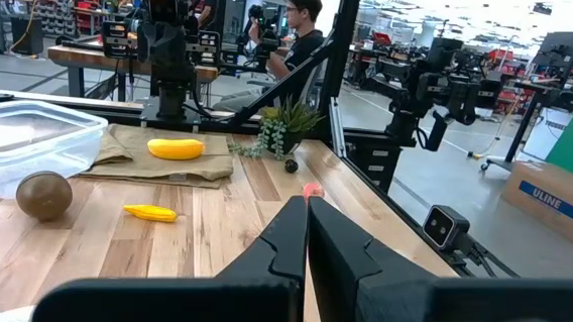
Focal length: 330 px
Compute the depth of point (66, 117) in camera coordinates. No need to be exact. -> around 49 cm
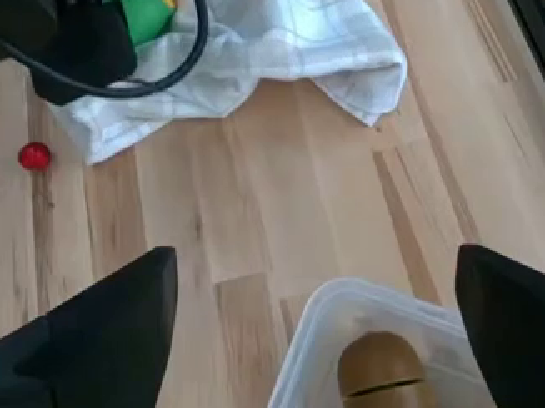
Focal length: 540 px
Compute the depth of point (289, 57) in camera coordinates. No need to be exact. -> around 36 cm
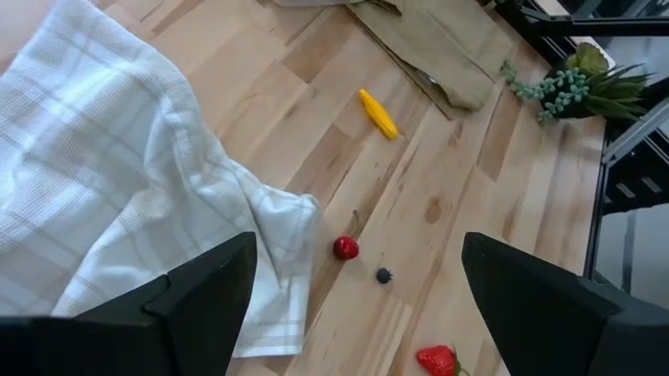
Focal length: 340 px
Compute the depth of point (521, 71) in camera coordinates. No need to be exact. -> around 54 cm
